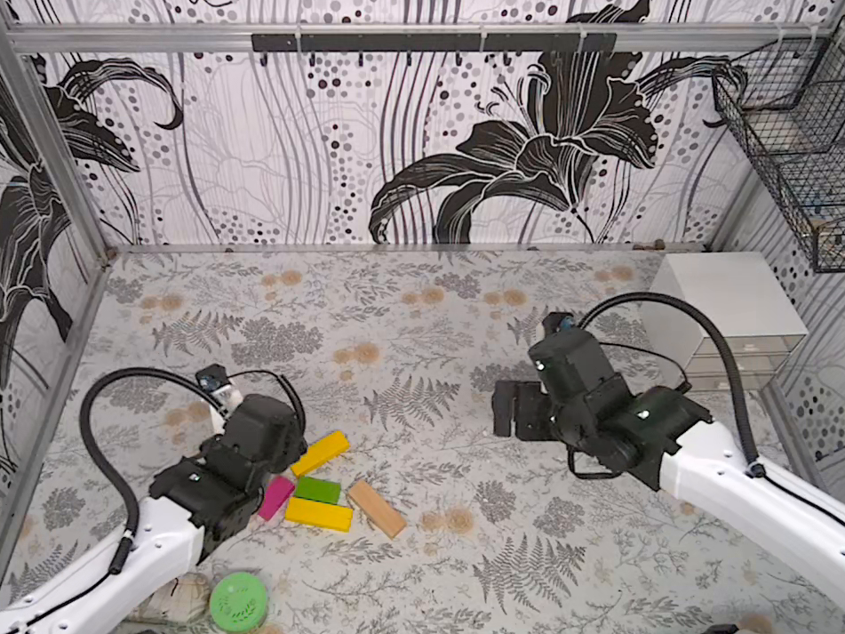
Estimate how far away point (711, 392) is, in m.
1.032
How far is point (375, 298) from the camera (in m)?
1.166
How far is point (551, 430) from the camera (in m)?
0.712
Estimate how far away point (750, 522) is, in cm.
50.4
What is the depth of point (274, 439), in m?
0.658
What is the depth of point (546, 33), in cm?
93.0
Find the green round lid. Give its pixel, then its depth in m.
(238, 602), 0.791 m
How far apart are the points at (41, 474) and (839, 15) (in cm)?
131.6
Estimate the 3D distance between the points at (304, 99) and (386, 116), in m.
0.136
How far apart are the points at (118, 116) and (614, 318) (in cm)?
89.8
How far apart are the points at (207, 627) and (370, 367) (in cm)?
44.3
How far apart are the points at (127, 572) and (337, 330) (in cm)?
64.9
